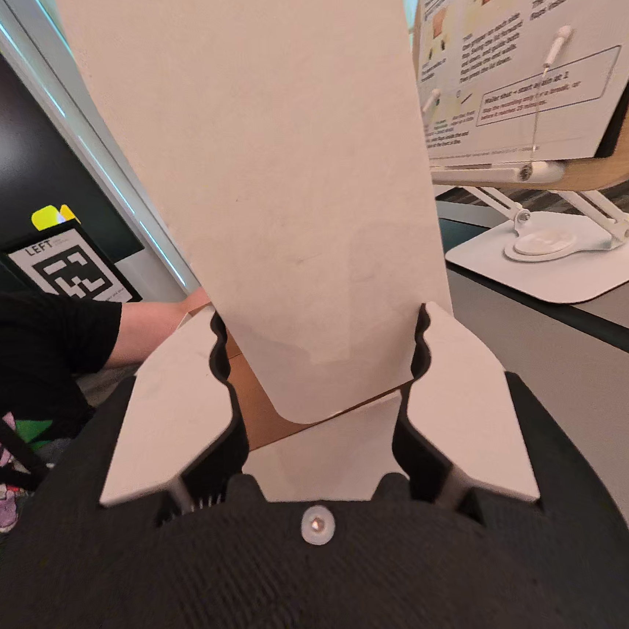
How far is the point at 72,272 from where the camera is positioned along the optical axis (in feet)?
3.009

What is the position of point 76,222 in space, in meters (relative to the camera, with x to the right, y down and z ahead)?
(-0.749, -0.291, 0.955)

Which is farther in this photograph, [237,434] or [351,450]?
[351,450]

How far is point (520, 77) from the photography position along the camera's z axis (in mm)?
248

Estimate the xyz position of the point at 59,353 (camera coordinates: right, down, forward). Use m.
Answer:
(-0.375, 0.057, 0.445)

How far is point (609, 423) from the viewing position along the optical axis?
7.50 inches

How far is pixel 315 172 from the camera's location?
10.1 cm

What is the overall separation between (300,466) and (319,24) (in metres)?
0.243

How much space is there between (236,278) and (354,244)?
46 mm

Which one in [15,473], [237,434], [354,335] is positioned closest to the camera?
[237,434]

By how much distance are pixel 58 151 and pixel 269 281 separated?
5.625ft

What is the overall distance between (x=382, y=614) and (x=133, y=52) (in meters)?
0.133

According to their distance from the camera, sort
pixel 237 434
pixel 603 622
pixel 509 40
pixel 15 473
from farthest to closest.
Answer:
pixel 15 473 > pixel 509 40 > pixel 237 434 > pixel 603 622

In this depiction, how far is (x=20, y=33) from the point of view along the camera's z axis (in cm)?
216.2

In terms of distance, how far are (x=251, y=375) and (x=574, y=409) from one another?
0.251m

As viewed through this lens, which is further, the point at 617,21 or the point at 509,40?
the point at 509,40

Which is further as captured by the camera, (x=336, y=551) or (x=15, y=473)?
(x=15, y=473)

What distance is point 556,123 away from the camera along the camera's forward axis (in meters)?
0.219

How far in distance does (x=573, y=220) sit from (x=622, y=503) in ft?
1.248

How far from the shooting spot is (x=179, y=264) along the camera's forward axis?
9.534 feet

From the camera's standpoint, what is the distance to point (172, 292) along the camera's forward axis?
9.036ft

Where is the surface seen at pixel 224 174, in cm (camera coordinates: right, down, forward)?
(-2.9, -4.5, 9.6)

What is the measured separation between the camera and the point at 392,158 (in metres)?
0.104
